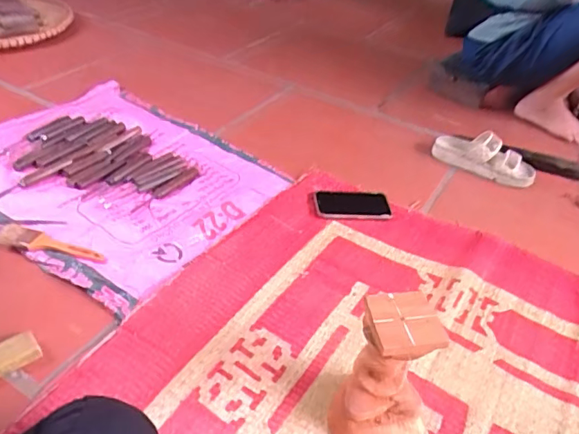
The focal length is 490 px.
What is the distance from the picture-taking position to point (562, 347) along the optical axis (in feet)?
2.431

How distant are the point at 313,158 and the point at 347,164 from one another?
0.286 feet

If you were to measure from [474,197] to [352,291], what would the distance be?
15.42 inches

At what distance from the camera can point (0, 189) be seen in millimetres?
871

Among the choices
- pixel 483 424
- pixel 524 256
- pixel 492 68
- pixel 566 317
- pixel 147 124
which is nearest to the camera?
pixel 483 424

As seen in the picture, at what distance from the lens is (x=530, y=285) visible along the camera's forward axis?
2.716 feet

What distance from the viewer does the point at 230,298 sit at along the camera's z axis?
0.750 metres

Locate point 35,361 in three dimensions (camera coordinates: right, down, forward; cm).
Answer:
(-33.5, 19.0, 64.8)

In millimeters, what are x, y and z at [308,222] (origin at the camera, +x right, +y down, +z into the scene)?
(36, 10, 905)

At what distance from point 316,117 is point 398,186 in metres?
0.265

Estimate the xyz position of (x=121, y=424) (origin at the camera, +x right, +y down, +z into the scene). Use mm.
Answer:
(-168, 208, 492)

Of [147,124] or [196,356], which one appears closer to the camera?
[196,356]

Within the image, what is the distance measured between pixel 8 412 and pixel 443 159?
919 millimetres

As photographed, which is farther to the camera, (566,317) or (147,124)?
(147,124)

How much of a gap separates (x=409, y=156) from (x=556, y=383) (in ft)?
1.958

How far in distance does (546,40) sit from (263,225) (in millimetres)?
780

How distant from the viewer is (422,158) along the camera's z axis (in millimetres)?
1149

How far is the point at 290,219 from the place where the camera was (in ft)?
2.932

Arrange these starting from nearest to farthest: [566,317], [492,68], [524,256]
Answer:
[566,317], [524,256], [492,68]

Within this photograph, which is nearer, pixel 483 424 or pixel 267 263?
pixel 483 424

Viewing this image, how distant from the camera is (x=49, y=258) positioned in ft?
2.523

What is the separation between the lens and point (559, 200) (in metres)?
1.015

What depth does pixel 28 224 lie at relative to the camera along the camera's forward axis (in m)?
0.822
